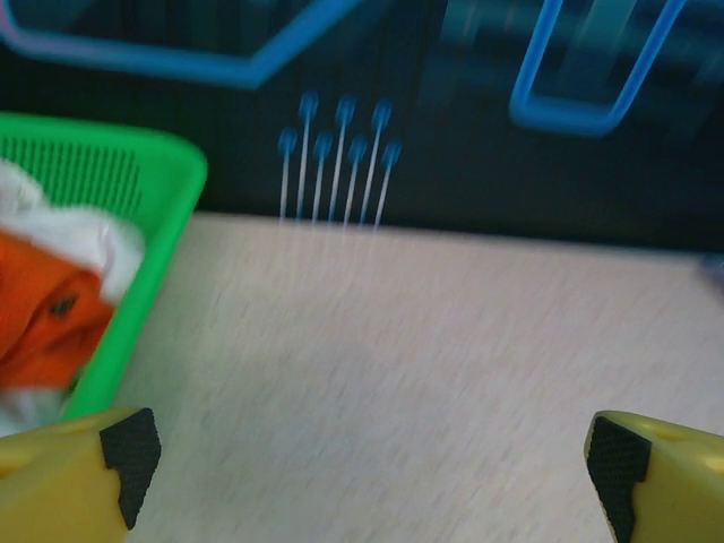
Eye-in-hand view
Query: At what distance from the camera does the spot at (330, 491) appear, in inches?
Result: Maybe 10.6 in.
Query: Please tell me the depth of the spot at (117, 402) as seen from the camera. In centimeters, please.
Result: The spot at (117, 402) sits about 29.1 cm away.
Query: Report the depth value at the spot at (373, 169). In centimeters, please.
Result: Close to 48.1 cm.
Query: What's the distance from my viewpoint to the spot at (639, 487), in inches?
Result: It's 3.0 in away.
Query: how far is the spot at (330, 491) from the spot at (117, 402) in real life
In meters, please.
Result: That's roughly 0.154 m.
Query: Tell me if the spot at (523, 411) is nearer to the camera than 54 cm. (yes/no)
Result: yes
